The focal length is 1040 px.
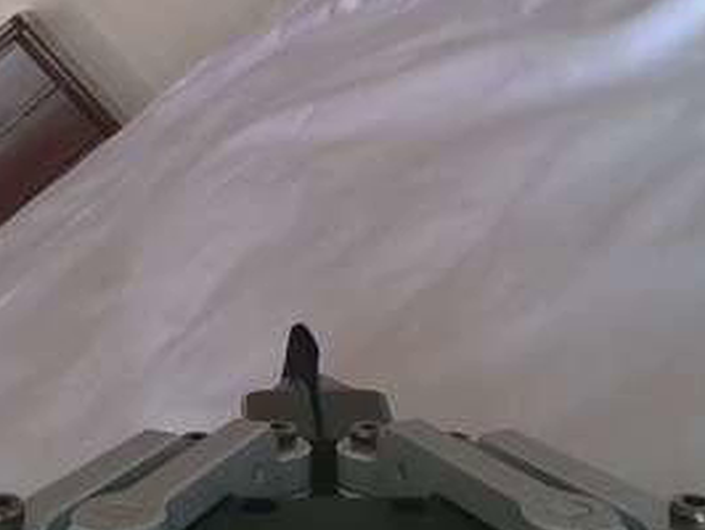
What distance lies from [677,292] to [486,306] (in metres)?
0.078

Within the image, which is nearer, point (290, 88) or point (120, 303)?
point (120, 303)

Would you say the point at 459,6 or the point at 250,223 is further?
the point at 459,6

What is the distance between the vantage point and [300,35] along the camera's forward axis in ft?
3.078

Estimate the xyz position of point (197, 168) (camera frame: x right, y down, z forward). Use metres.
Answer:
(-0.111, -0.069, 0.733)

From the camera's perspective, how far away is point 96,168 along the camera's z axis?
1.188 metres

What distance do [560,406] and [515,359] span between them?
3.6cm

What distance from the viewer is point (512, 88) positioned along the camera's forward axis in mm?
487

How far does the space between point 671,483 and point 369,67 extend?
447 millimetres

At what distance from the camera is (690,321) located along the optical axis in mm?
282

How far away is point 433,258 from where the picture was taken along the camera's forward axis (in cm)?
40.9

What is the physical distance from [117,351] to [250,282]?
10.6 centimetres

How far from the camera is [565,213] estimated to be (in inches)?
14.67

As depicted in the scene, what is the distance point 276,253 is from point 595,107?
17.1cm

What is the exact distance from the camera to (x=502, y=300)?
0.356m

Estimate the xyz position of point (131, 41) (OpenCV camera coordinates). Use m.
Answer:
(-0.697, -0.706, 3.193)

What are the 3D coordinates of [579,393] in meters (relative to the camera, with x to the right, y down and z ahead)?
(0.061, 0.034, 0.292)

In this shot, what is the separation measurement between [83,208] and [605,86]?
672 millimetres

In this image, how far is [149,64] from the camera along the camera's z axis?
3.225m

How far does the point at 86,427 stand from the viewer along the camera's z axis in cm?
50.9
